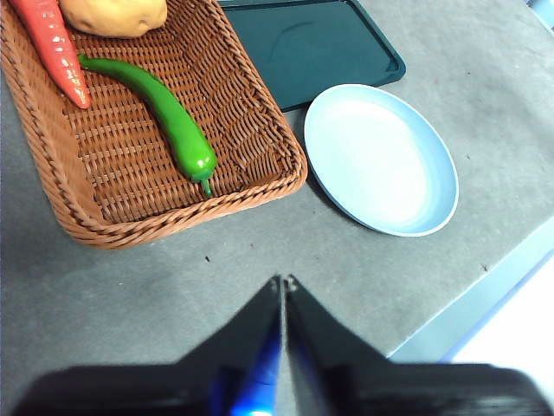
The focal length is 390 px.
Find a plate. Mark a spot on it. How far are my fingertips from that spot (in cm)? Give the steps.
Where the fingertips would meet: at (283, 287), depth ≈ 13.3 cm
Plate: at (433, 217), depth ≈ 43.8 cm
Ahead = object depth - fingertip depth = 43.8 - 13.3 = 30.5 cm
Right of the fingertips ≈ 16.6 cm
Down from the fingertips ≈ -1.6 cm
Distance = √(ahead² + right² + down²) = √(30.5² + 16.6² + (-1.6)²) = 34.8 cm
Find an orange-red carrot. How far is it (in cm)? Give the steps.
Location: (54, 44)
Opposite edges: (40, 58), (71, 42)
Apparent span = √((71 - 40)² + (58 - 42)²) = 35 px
Actual span ≈ 2.8 cm
Depth = focal length × actual span / apparent span = 390 × 2.8 / 35 = 31.2 cm
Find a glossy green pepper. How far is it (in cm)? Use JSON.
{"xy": [164, 113], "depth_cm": 33.5}
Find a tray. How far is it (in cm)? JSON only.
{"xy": [380, 65], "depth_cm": 54.8}
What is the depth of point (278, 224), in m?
0.376
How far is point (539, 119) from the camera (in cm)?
65.6
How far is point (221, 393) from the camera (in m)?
0.055
